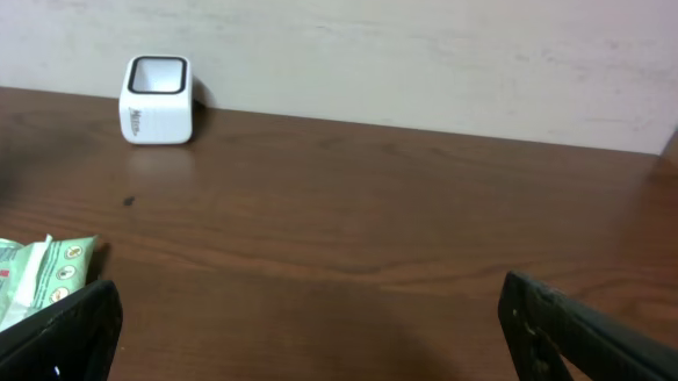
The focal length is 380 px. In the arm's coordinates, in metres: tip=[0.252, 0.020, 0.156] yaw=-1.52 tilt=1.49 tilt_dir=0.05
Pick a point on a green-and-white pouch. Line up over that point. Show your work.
Green-and-white pouch: pixel (11, 284)
Spot straight below the gripper: below the picture
Error right in the picture ≈ -0.195 m
Error up in the picture ≈ 0.120 m
Picture right, in the arm's axes = (cos(yaw), sin(yaw)) = (cos(-1.52), sin(-1.52)) = (0.051, -0.999)
Picture up, in the arm's axes = (-sin(yaw), cos(yaw)) = (0.999, 0.051)
Move = error right × picture right + error up × picture up = -0.195 × (0.051, -0.999) + 0.120 × (0.999, 0.051) = (0.110, 0.201) m
New position = tip + move = (0.252, 0.020) + (0.110, 0.201) = (0.362, 0.221) m
Length of the move = √(0.110² + 0.201²) = 0.229 m
Lined up before moving (within 0.02 m)? 0.229 ≥ 0.02, so no
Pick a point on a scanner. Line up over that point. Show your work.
Scanner: pixel (156, 101)
Spot straight below the gripper: below the picture
Error right in the picture ≈ -0.182 m
Error up in the picture ≈ 0.385 m
Picture right, in the arm's axes = (cos(yaw), sin(yaw)) = (cos(-1.52), sin(-1.52)) = (0.051, -0.999)
Picture up, in the arm's axes = (-sin(yaw), cos(yaw)) = (0.999, 0.051)
Move = error right × picture right + error up × picture up = -0.182 × (0.051, -0.999) + 0.385 × (0.999, 0.051) = (0.375, 0.201) m
New position = tip + move = (0.252, 0.020) + (0.375, 0.201) = (0.627, 0.221) m
Length of the move = √(0.375² + 0.201²) = 0.425 m
Lined up before moving (within 0.02 m)? 0.425 ≥ 0.02, so no
